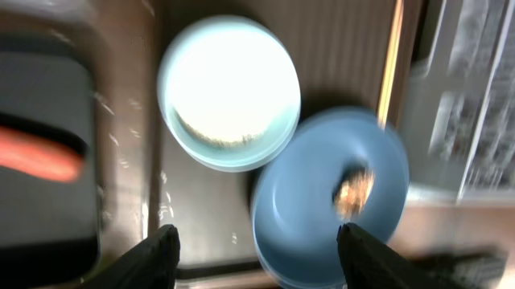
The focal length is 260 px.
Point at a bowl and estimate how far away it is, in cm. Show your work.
Location: (245, 67)
Opposite edges: (158, 93), (299, 93)
Size in the image = 299 - 158 = 141 px
Physical size ~ 12.0 cm
Distance from the camera = focal length * physical size / size in the image = 260 * 12.0 / 141 = 22.1 cm
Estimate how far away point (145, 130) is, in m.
0.239
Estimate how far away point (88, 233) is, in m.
0.239
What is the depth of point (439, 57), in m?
0.295
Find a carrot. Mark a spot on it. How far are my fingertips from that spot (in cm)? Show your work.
Where the fingertips would meet: at (256, 236), depth ~ 9.5 cm
Carrot: at (35, 156), depth ~ 20.3 cm
Ahead = object depth - fingertip depth = 20.3 - 9.5 = 10.8 cm
Right of the fingertips ~ -17.6 cm
Down from the fingertips ~ -2.5 cm
Straight-line distance = sqrt(ahead**2 + right**2 + down**2) = sqrt(10.8**2 + (-17.6)**2 + (-2.5)**2) = 20.8 cm
